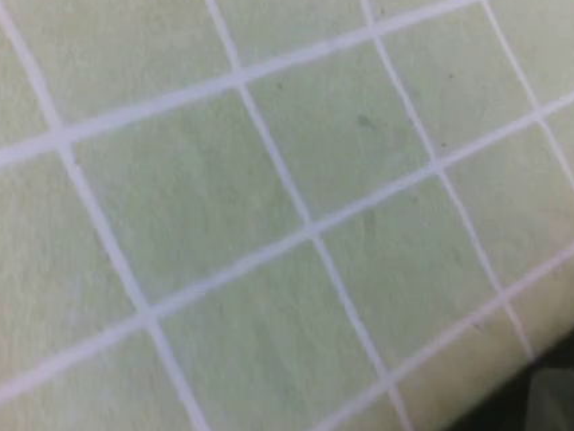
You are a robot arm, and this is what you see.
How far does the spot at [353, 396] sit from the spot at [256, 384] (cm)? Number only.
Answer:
2.9
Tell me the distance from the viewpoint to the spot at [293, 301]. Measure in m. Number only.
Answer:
0.211
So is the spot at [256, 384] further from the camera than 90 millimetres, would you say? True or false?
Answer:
true
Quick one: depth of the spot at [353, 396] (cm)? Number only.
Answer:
21.1
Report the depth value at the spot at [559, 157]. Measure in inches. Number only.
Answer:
10.7
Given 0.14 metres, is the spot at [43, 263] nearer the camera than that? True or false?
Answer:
false
